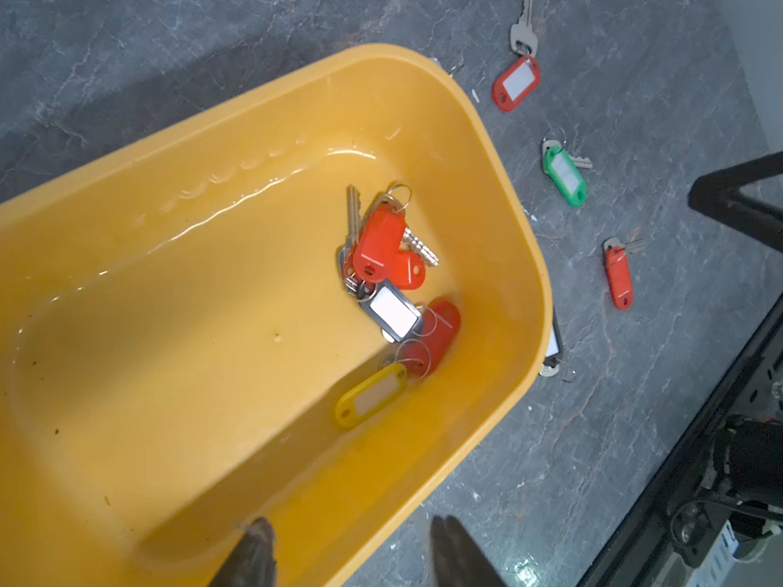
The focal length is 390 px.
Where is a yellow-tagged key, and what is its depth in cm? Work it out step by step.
Pixel: (385, 384)
Edge pixels: (336, 419), (405, 370)
Apparent span = √((405 − 336)² + (419 − 370)²) = 85 px
Actual span ≈ 4.8 cm
Distance from the camera = focal length × actual span / apparent span = 390 × 4.8 / 85 = 22.0 cm
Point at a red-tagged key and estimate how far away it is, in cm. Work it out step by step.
Pixel: (381, 237)
Edge pixels: (363, 280), (393, 209)
Apparent span = √((393 − 363)² + (280 − 209)²) = 77 px
Actual span ≈ 4.4 cm
Distance from the camera = focal length × actual span / apparent span = 390 × 4.4 / 77 = 22.3 cm
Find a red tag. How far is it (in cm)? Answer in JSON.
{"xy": [515, 84], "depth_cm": 27.6}
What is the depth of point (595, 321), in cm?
30.4
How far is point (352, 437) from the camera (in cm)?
21.5
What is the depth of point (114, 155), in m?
0.124
